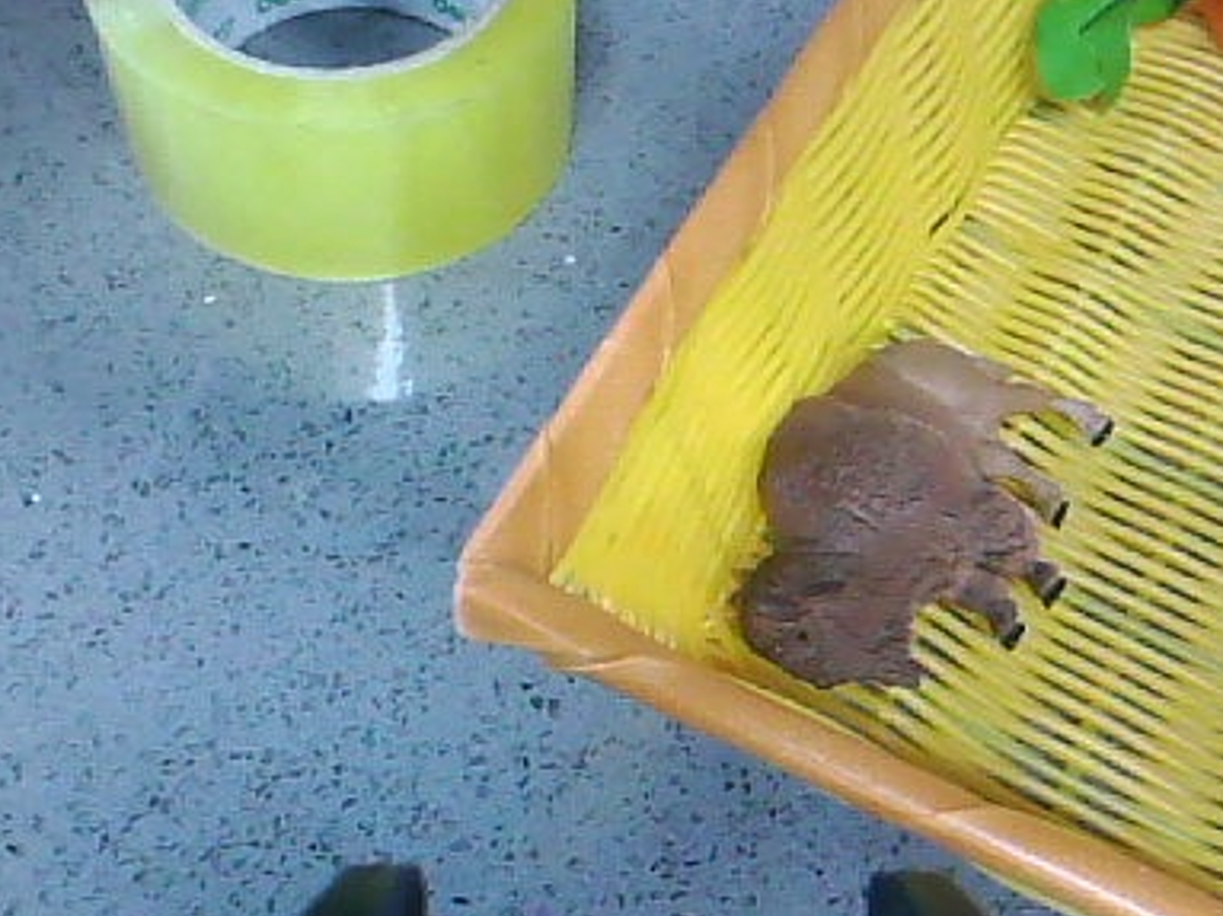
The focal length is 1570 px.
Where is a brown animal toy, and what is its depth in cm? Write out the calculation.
Position in the image: (898, 499)
Opposite edges: (761, 478), (1057, 568)
Size in pixels = √((1057 − 761)² + (568 − 478)²) = 309 px
Actual size ≈ 5.8 cm
Distance from the camera = focal length × actual size / size in pixels = 1570 × 5.8 / 309 = 29.5 cm
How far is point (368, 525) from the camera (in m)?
0.335
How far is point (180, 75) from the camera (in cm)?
33.7
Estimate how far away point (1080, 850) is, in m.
0.223
